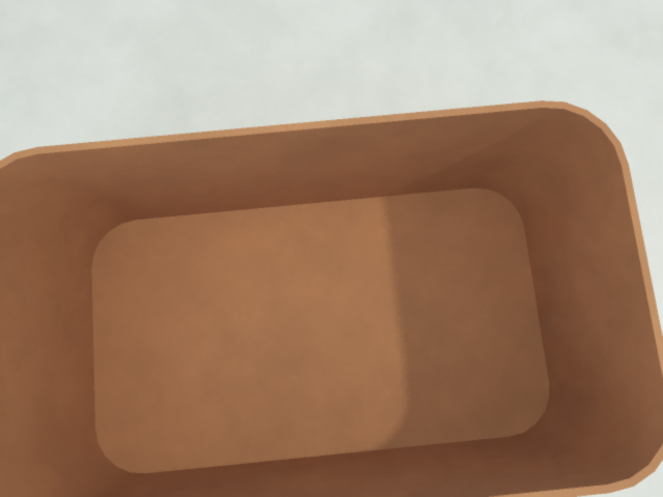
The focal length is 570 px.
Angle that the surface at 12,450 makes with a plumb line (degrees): 0
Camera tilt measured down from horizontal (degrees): 80
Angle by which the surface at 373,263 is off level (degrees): 0
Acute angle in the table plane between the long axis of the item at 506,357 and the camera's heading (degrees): 85
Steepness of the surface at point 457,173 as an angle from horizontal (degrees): 90
